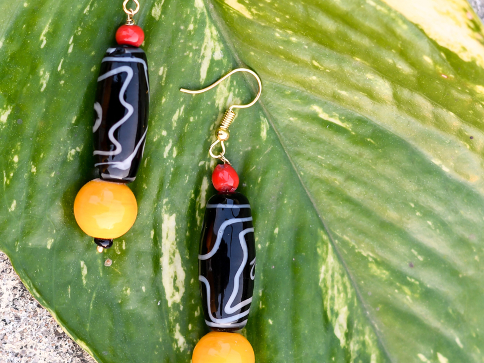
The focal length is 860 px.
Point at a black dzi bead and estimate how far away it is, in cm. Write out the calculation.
Position in the image: (120, 113)
Edge pixels: (116, 181), (125, 46)
Span in the image = √((125 − 116)² + (181 − 46)²) = 135 px
Physical span ≈ 2.9 cm
Depth = focal length × physical span ÷ span in the image = 860 × 2.9 ÷ 135 = 18.5 cm
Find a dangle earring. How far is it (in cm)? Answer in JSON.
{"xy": [226, 271], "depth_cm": 19.0}
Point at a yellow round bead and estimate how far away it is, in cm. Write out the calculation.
Position in the image: (105, 209)
Edge pixels: (73, 205), (136, 213)
Span in the image = √((136 − 73)² + (213 − 205)²) = 64 px
Physical span ≈ 1.4 cm
Depth = focal length × physical span ÷ span in the image = 860 × 1.4 ÷ 64 = 18.8 cm
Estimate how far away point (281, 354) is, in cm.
19.9
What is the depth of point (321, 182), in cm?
19.7
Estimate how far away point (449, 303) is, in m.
0.199
